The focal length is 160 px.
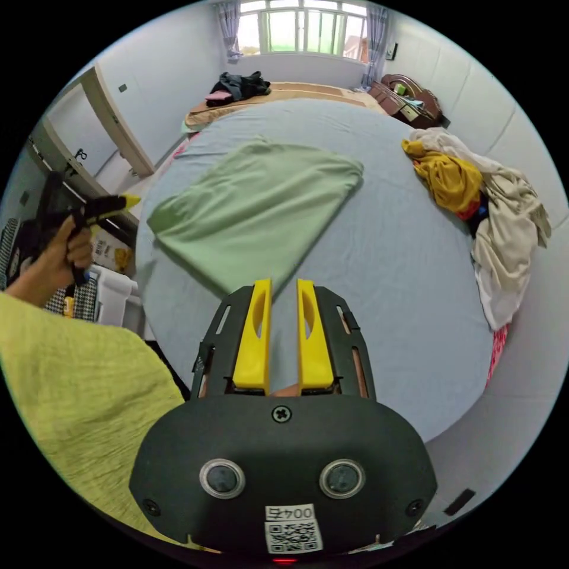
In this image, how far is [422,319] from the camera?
0.24 meters

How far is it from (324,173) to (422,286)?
0.31m

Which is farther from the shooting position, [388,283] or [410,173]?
[410,173]

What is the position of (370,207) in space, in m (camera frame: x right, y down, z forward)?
(0.189, -0.183, 0.309)

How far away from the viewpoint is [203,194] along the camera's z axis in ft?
0.99

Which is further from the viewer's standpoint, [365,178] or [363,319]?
[365,178]

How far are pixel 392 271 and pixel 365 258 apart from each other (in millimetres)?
60

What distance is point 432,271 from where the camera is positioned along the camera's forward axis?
26.2cm

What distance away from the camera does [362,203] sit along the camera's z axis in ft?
1.02

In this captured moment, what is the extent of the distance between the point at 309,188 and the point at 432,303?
0.34m

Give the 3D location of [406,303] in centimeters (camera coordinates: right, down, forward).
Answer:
(22.4, 2.4, 25.6)

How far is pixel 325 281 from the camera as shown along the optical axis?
0.27 m

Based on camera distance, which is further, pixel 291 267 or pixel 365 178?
pixel 365 178

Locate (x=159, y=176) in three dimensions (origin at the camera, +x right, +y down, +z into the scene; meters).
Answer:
(-0.405, -0.365, 0.364)

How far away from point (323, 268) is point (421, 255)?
0.23 meters

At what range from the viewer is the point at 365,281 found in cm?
27.0

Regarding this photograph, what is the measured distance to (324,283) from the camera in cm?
27.1

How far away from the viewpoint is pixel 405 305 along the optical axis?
25.5 cm

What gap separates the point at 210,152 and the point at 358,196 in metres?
0.43

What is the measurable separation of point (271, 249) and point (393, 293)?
0.23 meters

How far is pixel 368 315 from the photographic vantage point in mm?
256
